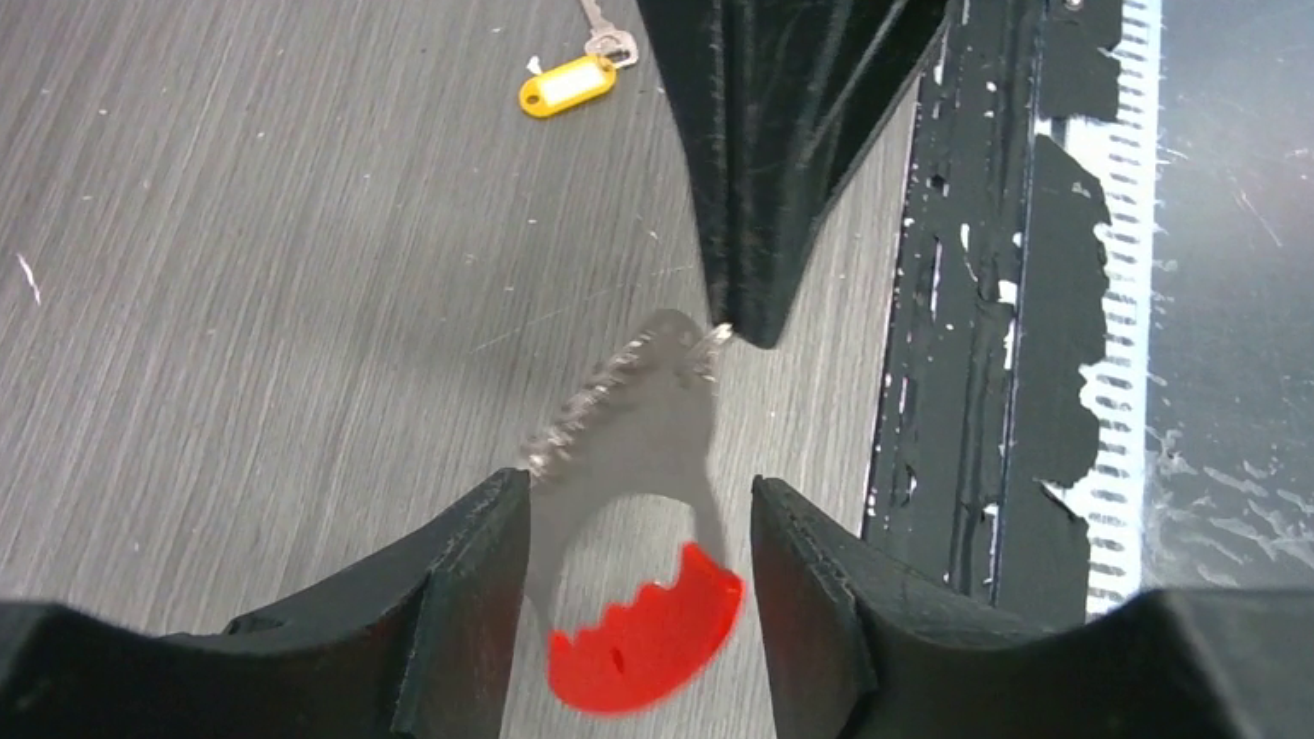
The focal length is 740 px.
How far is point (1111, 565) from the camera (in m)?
0.32
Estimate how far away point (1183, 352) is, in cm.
35.2
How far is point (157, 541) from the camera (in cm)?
29.3
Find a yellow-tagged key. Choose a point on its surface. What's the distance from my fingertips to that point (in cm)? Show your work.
Where the fingertips would meet: at (637, 490), depth ≈ 14.9 cm
Yellow-tagged key: at (567, 86), depth ≈ 35.0 cm
Ahead = object depth - fingertip depth = 35.0 - 14.9 = 20.1 cm
Right of the fingertips ≈ -3.7 cm
Down from the fingertips ≈ -16.8 cm
Straight-line distance = sqrt(ahead^2 + right^2 + down^2) = sqrt(20.1^2 + (-3.7)^2 + (-16.8)^2) = 26.5 cm
